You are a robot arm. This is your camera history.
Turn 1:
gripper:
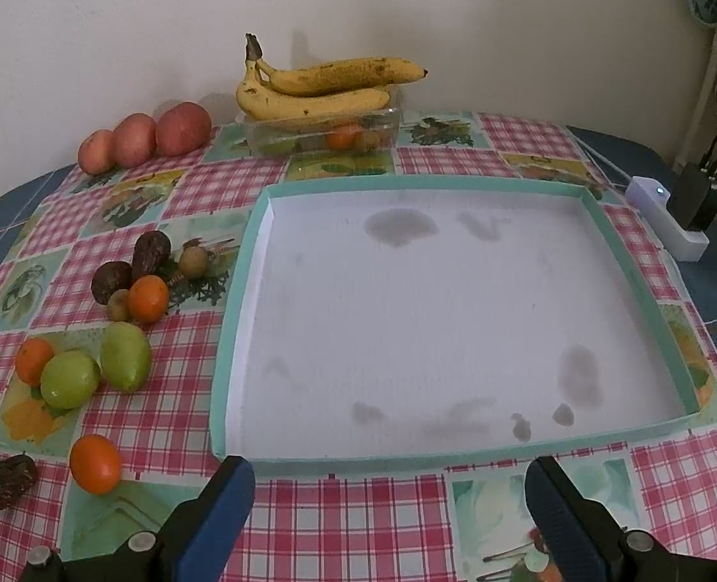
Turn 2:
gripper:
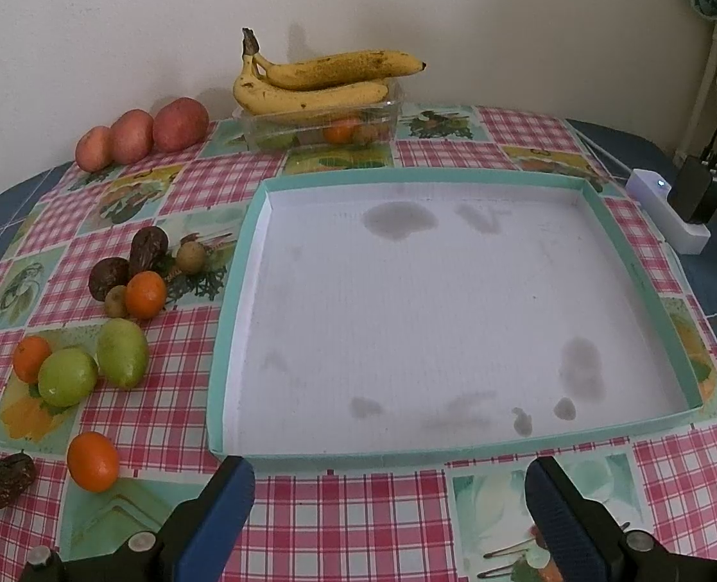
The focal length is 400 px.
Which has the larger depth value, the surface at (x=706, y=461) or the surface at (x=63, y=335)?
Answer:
surface at (x=63, y=335)
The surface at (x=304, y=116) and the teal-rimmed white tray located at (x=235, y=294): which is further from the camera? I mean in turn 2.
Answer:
surface at (x=304, y=116)
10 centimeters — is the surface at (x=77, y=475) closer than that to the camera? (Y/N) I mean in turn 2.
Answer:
N
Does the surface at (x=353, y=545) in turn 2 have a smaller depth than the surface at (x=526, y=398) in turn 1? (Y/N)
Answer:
Y
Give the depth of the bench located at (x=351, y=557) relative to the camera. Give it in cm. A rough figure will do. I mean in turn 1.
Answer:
16
